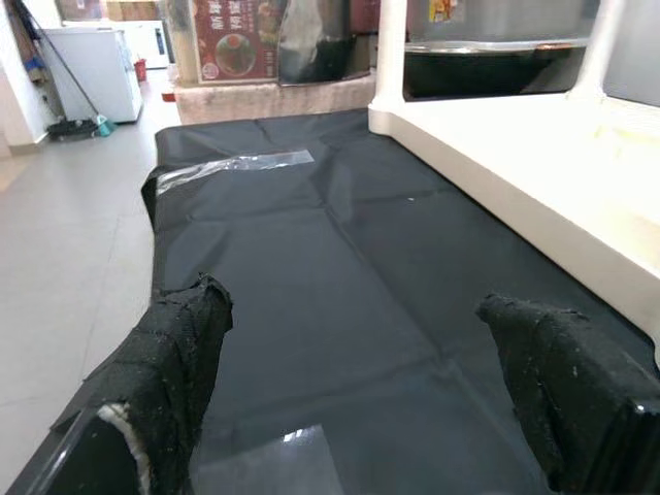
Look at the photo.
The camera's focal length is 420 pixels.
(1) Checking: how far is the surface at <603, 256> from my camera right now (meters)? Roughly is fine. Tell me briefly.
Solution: Relative to the camera, the surface at <603, 256> sits at a depth of 0.27 meters.
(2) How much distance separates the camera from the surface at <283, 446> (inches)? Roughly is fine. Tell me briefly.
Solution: The estimated depth of the surface at <283, 446> from the camera is 7 inches.
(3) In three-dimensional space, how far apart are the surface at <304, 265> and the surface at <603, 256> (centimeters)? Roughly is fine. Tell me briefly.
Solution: distance from the surface at <304, 265> to the surface at <603, 256> is roughly 20 centimeters
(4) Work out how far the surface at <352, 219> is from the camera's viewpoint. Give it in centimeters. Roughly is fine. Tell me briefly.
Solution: The camera sees the surface at <352, 219> at a depth of 37 centimeters.
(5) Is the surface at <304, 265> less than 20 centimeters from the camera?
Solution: No
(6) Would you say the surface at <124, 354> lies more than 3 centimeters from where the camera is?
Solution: Yes
